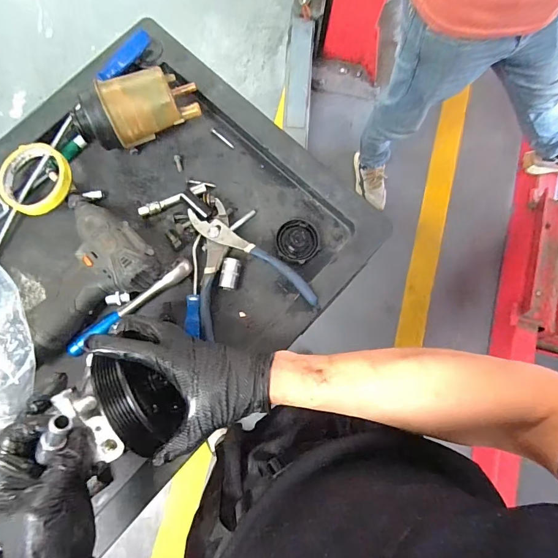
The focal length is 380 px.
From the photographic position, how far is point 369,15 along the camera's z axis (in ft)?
4.843

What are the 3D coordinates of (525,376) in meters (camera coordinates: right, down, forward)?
(0.200, 0.080, 0.314)

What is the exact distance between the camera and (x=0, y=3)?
1652mm

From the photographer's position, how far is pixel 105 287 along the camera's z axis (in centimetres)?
45.1

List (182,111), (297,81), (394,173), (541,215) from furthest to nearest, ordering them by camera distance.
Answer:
1. (394,173)
2. (297,81)
3. (541,215)
4. (182,111)

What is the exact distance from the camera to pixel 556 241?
1.347 m

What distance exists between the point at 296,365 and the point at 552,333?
127.2 centimetres

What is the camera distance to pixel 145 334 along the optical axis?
0.382 metres

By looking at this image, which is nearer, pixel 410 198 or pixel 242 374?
pixel 242 374

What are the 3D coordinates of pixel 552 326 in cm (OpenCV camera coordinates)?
(91.0, 15.8, 129.1)

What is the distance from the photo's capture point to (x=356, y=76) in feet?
5.410

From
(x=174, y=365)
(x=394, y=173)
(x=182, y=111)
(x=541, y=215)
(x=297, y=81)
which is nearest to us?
(x=174, y=365)

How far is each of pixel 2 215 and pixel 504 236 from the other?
1598mm

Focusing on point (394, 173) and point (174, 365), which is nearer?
point (174, 365)

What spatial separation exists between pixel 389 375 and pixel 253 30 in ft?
5.900

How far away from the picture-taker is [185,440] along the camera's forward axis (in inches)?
14.25

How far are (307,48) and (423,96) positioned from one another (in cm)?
74.3

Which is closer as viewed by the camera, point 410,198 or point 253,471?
point 253,471

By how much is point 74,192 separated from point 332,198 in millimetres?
342

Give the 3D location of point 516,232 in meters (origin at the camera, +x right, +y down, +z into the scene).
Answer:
(0.871, -0.169, 1.438)

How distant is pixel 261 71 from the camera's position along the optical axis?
1.628 metres

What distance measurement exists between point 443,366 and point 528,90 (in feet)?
3.232

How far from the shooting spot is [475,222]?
163.3 centimetres
